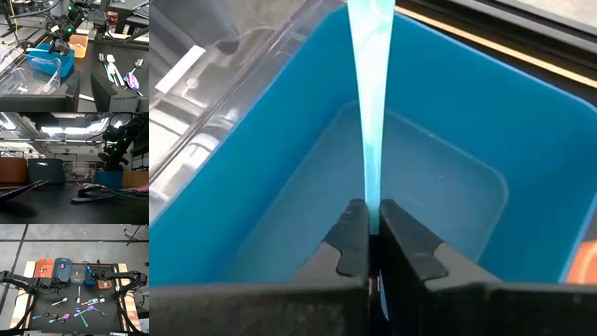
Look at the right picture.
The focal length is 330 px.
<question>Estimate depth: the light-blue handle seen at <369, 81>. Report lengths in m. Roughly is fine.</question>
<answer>0.10 m.</answer>
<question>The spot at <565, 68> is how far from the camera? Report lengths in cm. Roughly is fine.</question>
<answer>21 cm.</answer>
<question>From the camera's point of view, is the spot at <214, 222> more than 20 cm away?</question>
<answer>No.</answer>
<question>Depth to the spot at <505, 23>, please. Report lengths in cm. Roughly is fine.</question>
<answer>22 cm.</answer>
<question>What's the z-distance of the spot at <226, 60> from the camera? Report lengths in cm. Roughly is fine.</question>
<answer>21 cm.</answer>
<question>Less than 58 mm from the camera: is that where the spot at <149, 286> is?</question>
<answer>No.</answer>
